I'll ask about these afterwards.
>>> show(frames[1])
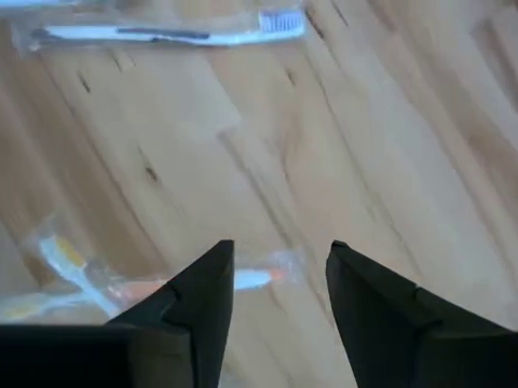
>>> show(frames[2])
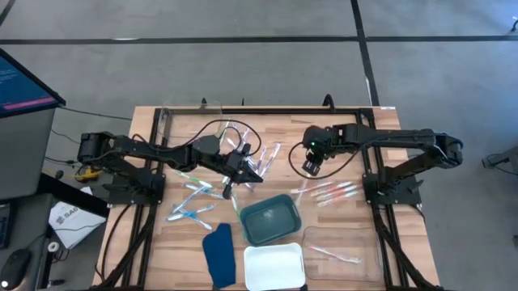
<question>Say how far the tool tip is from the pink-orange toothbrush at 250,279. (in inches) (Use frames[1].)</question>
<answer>5.4 inches</answer>
